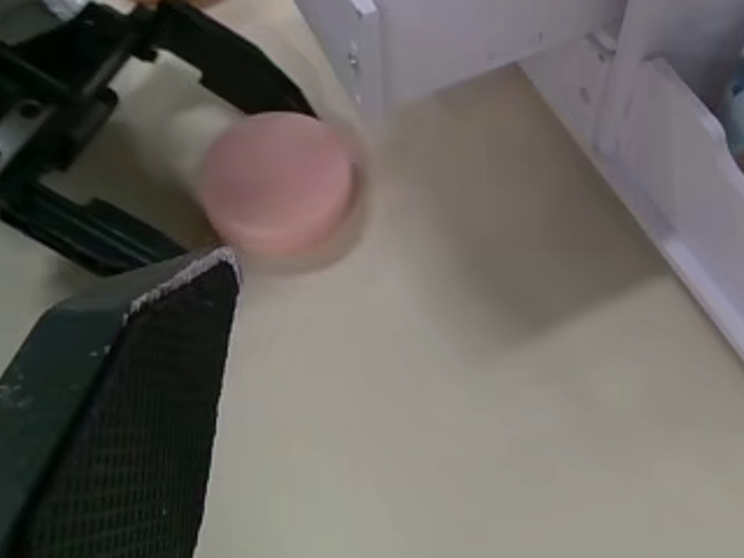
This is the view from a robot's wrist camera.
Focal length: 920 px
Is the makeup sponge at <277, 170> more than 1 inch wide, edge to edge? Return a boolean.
True

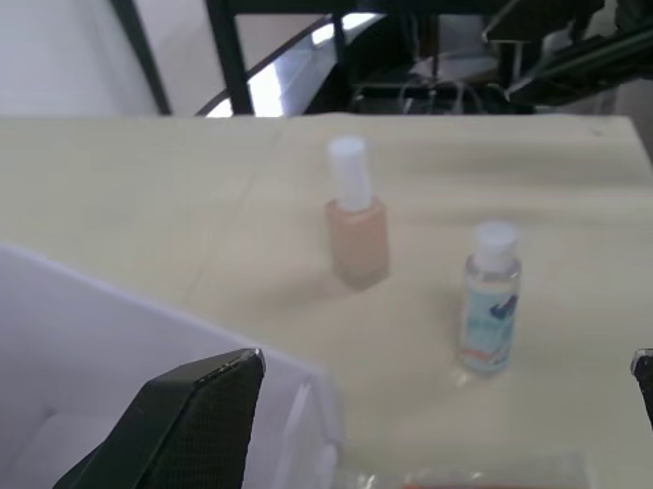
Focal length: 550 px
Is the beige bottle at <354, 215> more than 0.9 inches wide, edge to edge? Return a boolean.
True

